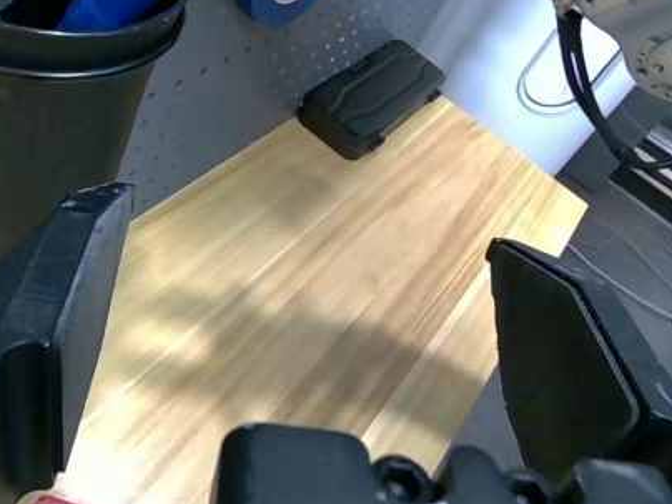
What distance separates the point at (x=130, y=300) from the camera?
[A] 47.1 cm
[B] 22.2 cm
[C] 4.9 cm
[D] 10.5 cm
A
Which one is less deep in the scene, the point at (x=563, y=423) or the point at (x=363, y=205)?
[A] the point at (x=363, y=205)
[B] the point at (x=563, y=423)
B
In this image, is the point at (x=222, y=74) over 80 cm away from the camera?
[A] Yes
[B] No
B
Looking at this photo, what's the depth of the point at (x=245, y=313)?
[A] 71.7 cm
[B] 48.9 cm
B
I want to know how far the point at (x=316, y=157) is from the camera.
[A] 7.7 cm
[B] 15.5 cm
[C] 62.3 cm
[D] 31.0 cm
C
Estimate how far the point at (x=316, y=157) lies from the point at (x=222, y=74) in the physical scene.
[A] 31.3 cm
[B] 51.5 cm
[C] 19.0 cm
[D] 11.5 cm
C
Where along the depth axis is the point at (x=150, y=98), counting from the camera?
[A] 69.5 cm
[B] 39.0 cm
B
